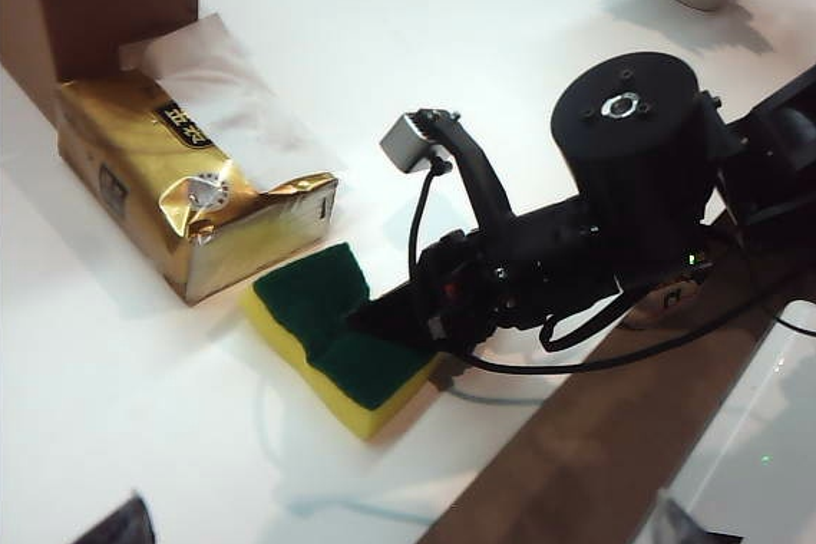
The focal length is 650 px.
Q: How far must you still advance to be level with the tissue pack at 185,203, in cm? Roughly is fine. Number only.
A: 25
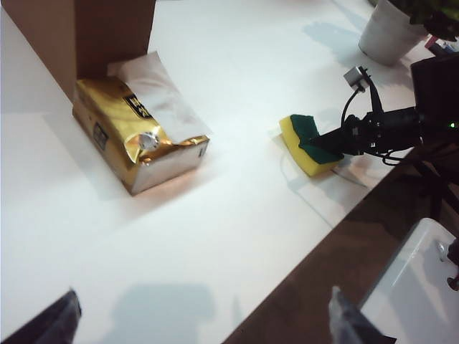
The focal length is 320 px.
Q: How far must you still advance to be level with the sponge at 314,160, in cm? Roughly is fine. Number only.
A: 37
